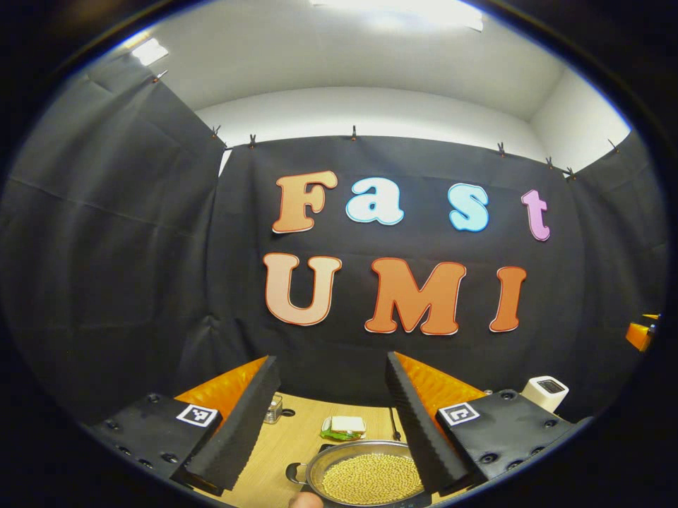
Distance of point [462, 154] from the lens in millimetres? Digits only.
815
how much further back is point [423, 120] compared to point [229, 355]
Measure in millimetres. Digits only.
918
Depth-wise, which is further back, point [269, 166] or point [318, 397]?
point [269, 166]
Estimate the distance from the camera to point [365, 319]. Measure in millimetres. Digits only.
772
If I'm looking through this camera, how far away is point [374, 342] in millimetres? Digits only.
756
